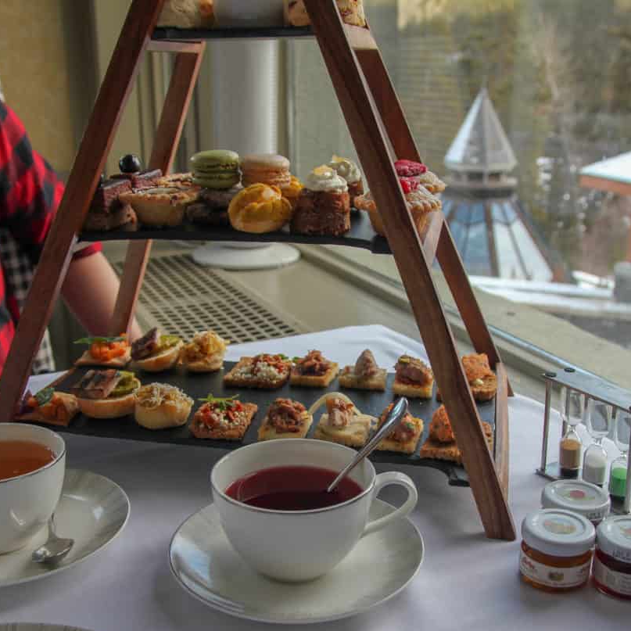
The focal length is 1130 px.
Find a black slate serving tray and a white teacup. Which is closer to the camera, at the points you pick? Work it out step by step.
Black slate serving tray: pixel (263, 403), depth ≈ 91.3 cm
White teacup: pixel (302, 528), depth ≈ 65.0 cm
Depths: 65.0 < 91.3
Closer to the camera: white teacup
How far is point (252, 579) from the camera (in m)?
0.694
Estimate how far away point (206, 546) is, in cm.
72.9
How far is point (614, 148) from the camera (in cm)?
119.3
